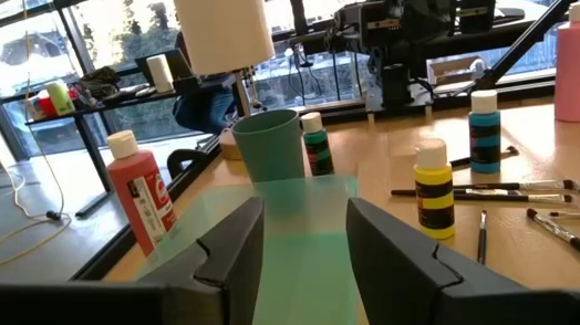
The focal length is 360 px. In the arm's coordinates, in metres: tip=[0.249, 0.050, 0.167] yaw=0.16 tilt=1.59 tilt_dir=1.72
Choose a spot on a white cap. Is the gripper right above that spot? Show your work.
White cap: at (121, 140)
Going straight down, the gripper lands: below the picture
Offset right in the picture ≈ -0.172 m
Offset up in the picture ≈ 0.253 m
Picture right, in the arm's axes = (cos(yaw), sin(yaw)) = (cos(0.16), sin(0.16)) = (0.987, 0.159)
Picture up, in the arm's axes = (-sin(yaw), cos(yaw)) = (-0.159, 0.987)
Move = offset right * picture right + offset up * picture up = -0.172 * (0.987, 0.159) + 0.253 * (-0.159, 0.987) = (-0.210, 0.222) m
Goal = tip + move = (0.249, 0.050) + (-0.210, 0.222) = (0.039, 0.272) m
Length of the move = sqrt((-0.210)^2 + 0.222^2) = 0.306 m
Lined up (within 0.02 m)? 0.306 >= 0.02, so no
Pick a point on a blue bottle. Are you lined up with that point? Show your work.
Blue bottle: at (485, 117)
Going straight down, the gripper lands: below the picture
Offset right in the picture ≈ 0.229 m
Offset up in the picture ≈ 0.317 m
Picture right, in the arm's axes = (cos(yaw), sin(yaw)) = (cos(0.16), sin(0.16)) = (0.987, 0.159)
Picture up, in the arm's axes = (-sin(yaw), cos(yaw)) = (-0.159, 0.987)
Move = offset right * picture right + offset up * picture up = 0.229 * (0.987, 0.159) + 0.317 * (-0.159, 0.987) = (0.176, 0.349) m
Goal = tip + move = (0.249, 0.050) + (0.176, 0.349) = (0.425, 0.399) m
Length of the move = sqrt(0.176^2 + 0.349^2) = 0.391 m
Lined up (within 0.02 m)? 0.391 >= 0.02, so no
